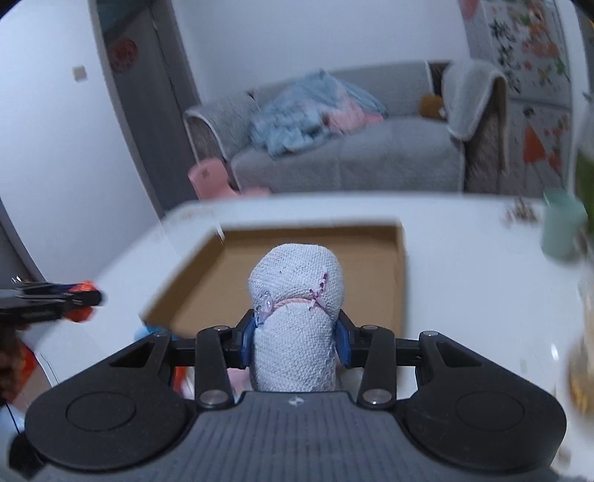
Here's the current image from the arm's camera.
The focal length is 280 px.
In camera coordinates, point <456, 249> has a depth of 32.2 cm.
Point <348, 86> sits 122.8 cm from the camera.
The camera sees point <413, 208> at a depth of 42.0 cm.
Out of point <333, 173> and point <247, 346>, the one further from the camera is point <333, 173>.
Of point <178, 177> and point <220, 332>, the more distant from the viewpoint is point <178, 177>.
